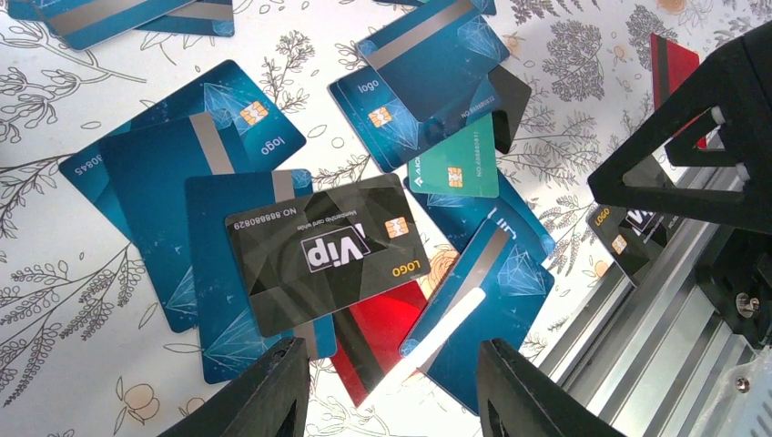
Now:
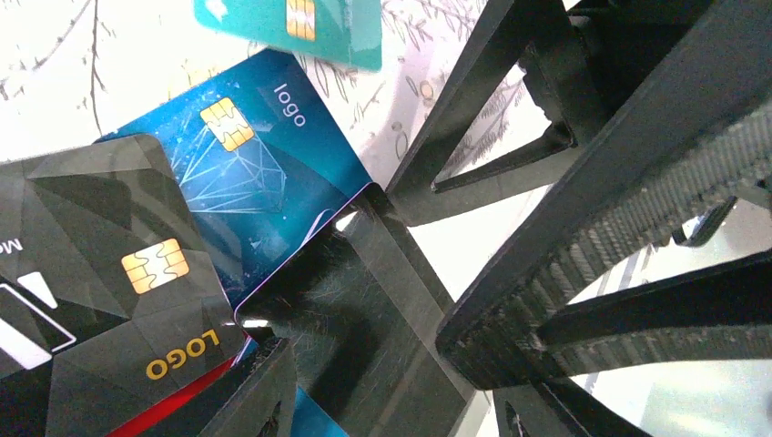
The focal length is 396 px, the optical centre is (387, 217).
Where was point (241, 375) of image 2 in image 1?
on the gripper
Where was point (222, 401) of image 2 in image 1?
on the gripper
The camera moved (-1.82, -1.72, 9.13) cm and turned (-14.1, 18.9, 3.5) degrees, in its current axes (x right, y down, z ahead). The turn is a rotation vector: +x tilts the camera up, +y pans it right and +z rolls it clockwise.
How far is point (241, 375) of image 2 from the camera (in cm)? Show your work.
Match in image 1: it moves with the camera, so can't triangulate
Estimated depth ≈ 7.2 cm
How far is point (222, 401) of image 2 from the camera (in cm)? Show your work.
Match in image 1: it moves with the camera, so can't triangulate
Estimated depth ≈ 6.2 cm
